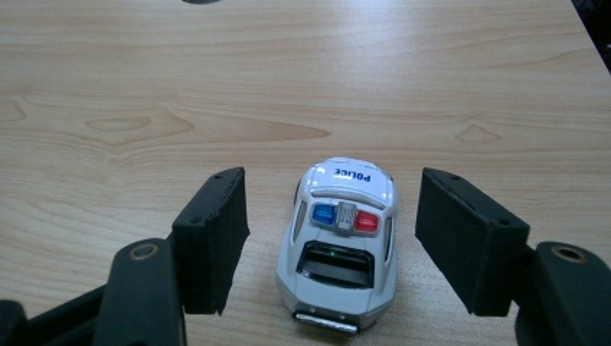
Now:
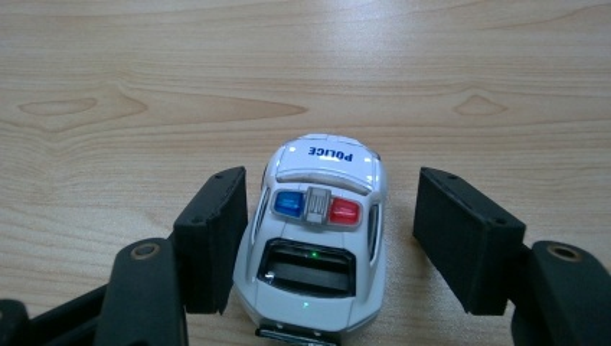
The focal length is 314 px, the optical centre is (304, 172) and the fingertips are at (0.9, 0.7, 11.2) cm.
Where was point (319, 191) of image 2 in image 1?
[347, 205]
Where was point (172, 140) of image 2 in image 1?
[215, 156]
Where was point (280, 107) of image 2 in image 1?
[307, 130]
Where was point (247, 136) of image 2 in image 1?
[279, 154]
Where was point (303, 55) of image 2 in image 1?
[326, 86]
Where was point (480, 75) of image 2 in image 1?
[479, 108]
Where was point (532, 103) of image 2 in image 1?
[523, 133]
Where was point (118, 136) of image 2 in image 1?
[170, 150]
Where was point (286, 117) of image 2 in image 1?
[312, 139]
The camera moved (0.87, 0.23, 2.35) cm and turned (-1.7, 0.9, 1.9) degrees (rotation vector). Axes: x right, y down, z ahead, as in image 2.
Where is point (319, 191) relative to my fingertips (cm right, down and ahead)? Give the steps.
In image 1: (347, 205)
Lens distortion: small
Corrected for the turn = (347, 205) rotated by (1.7, -0.9, -1.9) degrees = (343, 194)
Disparity in x = 343 - 319 = 24 px
Pixels from centre = 343 - 304 = 39 px
Depth = (focal length × move right - pixels from centre × move ahead) / disparity = (314 × 0.87 - 39 × 2.35) / 24 = (273.18 - 91.65) / 24 = 181.53 / 24 = 7.6 cm
Right of the camera = (x - centre x) × depth / focal length = (319 - 304) × 7.6 / 314 = 0.4 cm
Down from the camera = (y - centre y) × depth / focal length = (191 - 172) × 7.6 / 314 = 0.5 cm
Offset = (right, down, depth) - fingertips = (0.4, 0.5, 7.6) - (0.9, 0.7, 11.2) = (-0.5, -0.2, -3.6) cm
Is that point where the fingertips would close? maybe
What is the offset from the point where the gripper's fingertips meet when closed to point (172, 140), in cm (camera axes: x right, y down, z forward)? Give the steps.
In image 1: (215, 156)
Lens distortion: small
Corrected for the turn = (215, 156) rotated by (1.7, -0.9, -1.9) degrees = (209, 150)
Disparity in x = 209 - 172 = 37 px
Pixels from centre = 209 - 304 = -95 px
Depth = (focal length × move right - pixels from centre × move ahead) / disparity = (314 × 0.87 - (-95) × 2.35) / 37 = (273.18 - (-223.25)) / 37 = 496.43 / 37 = 13.4 cm
Right of the camera = (x - centre x) × depth / focal length = (172 - 304) × 13.4 / 314 = -5.6 cm
Down from the camera = (y - centre y) × depth / focal length = (140 - 172) × 13.4 / 314 = -1.4 cm
Offset = (right, down, depth) - fingertips = (-5.6, -1.4, 13.4) - (0.9, 0.7, 11.2) = (-6.5, -2.1, 2.2) cm
Is that point where the fingertips would close? no
